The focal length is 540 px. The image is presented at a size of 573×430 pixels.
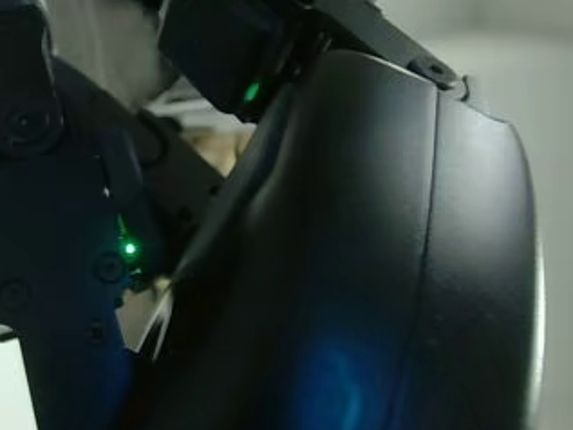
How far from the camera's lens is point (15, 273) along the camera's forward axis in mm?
66

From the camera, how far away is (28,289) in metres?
0.066

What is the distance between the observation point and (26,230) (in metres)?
0.067

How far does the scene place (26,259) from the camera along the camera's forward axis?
67 mm

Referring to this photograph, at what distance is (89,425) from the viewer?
0.066m

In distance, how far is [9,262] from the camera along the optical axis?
6.6 centimetres
